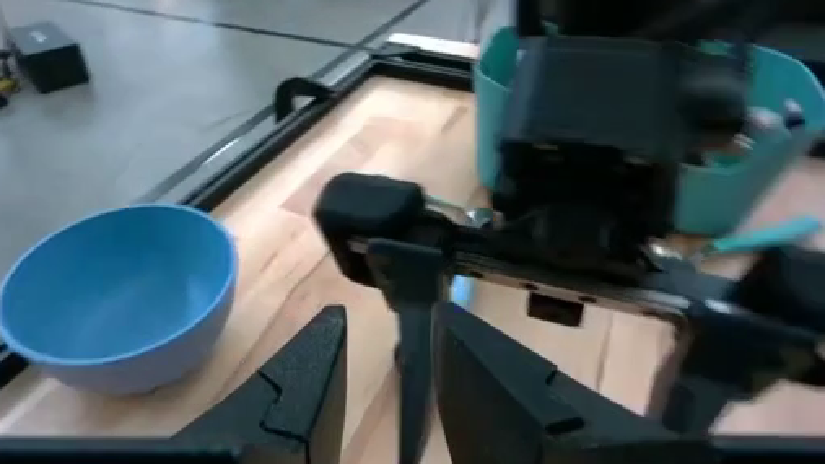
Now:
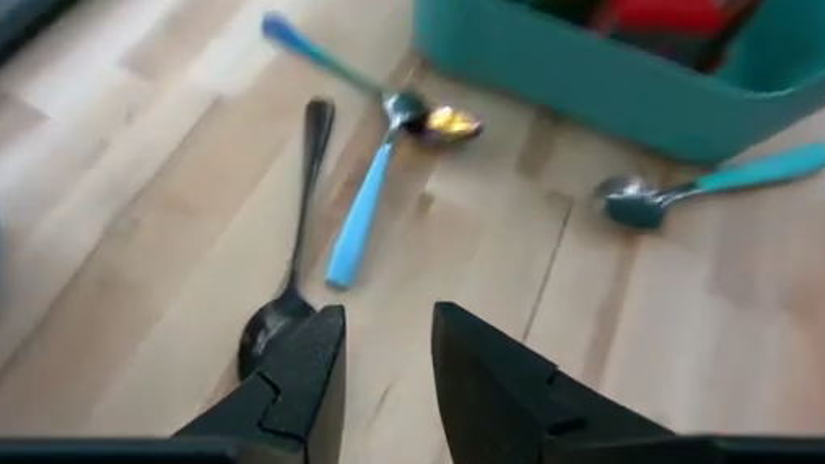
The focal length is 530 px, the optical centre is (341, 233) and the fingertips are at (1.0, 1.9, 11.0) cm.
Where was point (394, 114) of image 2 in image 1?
[477, 220]
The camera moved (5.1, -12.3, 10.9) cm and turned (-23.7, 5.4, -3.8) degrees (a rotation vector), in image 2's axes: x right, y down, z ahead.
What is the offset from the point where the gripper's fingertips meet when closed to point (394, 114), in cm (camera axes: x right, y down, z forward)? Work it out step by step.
In image 1: (477, 220)
Lens distortion: small
Without the rotation = (477, 220) rotated by (23.7, -5.4, 3.8) degrees = (443, -4)
Parallax in y = -4 − 114 = -118 px
Pixels from centre = -4 − 233 = -237 px
Depth = (focal length × move down − pixels from centre × move ahead) / parallax = (530 × (-12.3) − (-237) × 10.9) / (-118) = (-6519 − (-2583.3)) / (-118) = -3935.7 / (-118) = 33.4 cm
Right of the camera = (x − centre x) × depth / focal length = (394 − 341) × 33.4 / 530 = 3.3 cm
Down from the camera = (y − centre y) × depth / focal length = (114 − 233) × 33.4 / 530 = -7.5 cm
From the fingertips = (right, down, depth) − fingertips = (3.3, -7.5, 33.4) − (1.0, 1.9, 11.0) = (2.3, -9.4, 22.4) cm
Between the fingers? no
